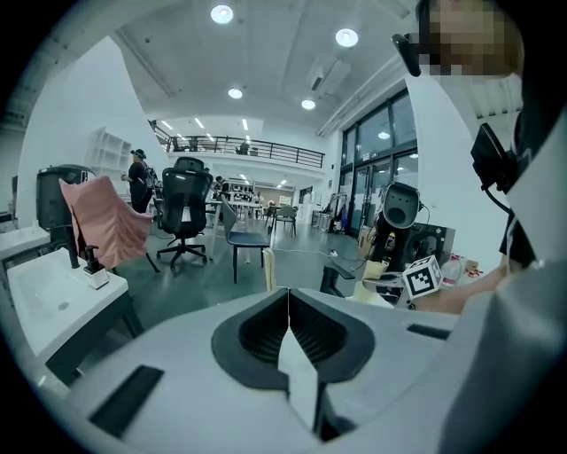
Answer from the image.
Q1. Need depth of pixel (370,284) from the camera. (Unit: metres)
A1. 0.30

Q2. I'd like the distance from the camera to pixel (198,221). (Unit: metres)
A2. 1.31

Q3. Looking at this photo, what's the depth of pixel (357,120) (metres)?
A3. 3.75

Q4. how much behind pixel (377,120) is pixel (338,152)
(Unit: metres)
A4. 1.80

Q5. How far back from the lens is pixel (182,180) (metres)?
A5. 1.08

